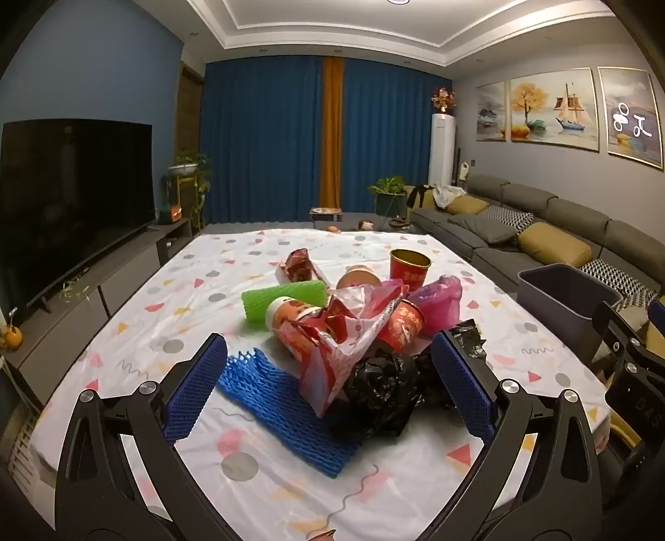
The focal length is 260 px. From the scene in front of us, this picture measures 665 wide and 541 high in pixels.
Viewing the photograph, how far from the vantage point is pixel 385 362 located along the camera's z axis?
0.19m

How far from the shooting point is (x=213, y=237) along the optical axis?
72.8 cm

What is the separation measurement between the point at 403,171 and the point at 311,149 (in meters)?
1.33

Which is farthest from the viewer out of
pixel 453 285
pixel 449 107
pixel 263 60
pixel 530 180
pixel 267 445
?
pixel 449 107

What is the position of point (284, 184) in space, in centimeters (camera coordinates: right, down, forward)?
(-61.7, -108.3, 325.1)

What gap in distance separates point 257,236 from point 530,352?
28.61 inches

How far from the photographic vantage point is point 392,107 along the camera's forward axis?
117.48 inches

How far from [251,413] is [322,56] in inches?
151.22

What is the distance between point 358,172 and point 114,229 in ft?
9.70

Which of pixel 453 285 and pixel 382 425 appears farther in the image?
pixel 453 285

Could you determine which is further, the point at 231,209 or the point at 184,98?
the point at 231,209

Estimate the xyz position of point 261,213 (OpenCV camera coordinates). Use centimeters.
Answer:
(-95.2, -70.4, 335.5)

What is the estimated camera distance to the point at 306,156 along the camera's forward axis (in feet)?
10.33

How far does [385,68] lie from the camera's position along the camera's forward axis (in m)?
2.74

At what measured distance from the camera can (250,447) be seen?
176mm

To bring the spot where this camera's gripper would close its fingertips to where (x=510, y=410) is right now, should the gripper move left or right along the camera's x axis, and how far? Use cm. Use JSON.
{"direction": "right", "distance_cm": 5.2}

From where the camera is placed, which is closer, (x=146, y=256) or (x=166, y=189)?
(x=146, y=256)

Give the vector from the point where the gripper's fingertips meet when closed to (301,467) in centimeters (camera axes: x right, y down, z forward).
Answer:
(-2.4, 13.7, 3.3)

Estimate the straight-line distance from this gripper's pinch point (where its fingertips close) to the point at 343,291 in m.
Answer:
0.15

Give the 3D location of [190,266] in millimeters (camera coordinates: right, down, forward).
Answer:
(-328, 4, 528)

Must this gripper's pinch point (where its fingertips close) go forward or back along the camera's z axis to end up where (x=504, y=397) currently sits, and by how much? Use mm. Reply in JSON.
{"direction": "back", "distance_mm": 74}

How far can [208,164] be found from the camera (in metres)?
3.00

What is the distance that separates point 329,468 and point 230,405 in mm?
121

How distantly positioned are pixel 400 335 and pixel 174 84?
304.6 centimetres

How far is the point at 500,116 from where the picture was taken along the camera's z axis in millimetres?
2091

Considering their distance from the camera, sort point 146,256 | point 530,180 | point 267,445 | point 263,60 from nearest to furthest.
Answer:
point 267,445, point 146,256, point 530,180, point 263,60

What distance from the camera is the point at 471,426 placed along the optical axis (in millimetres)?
63
